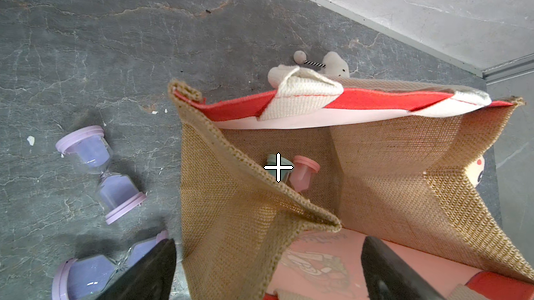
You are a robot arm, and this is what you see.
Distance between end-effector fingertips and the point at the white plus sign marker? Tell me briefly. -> Around 23cm, I'd say.
